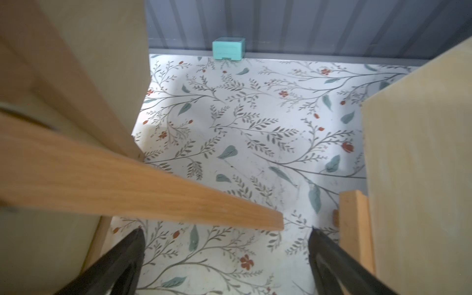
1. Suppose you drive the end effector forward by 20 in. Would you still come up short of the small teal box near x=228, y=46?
No
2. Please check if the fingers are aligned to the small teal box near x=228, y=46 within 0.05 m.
No
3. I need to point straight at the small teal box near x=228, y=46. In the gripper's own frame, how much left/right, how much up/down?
0.1 in to the left, then 4.1 in up
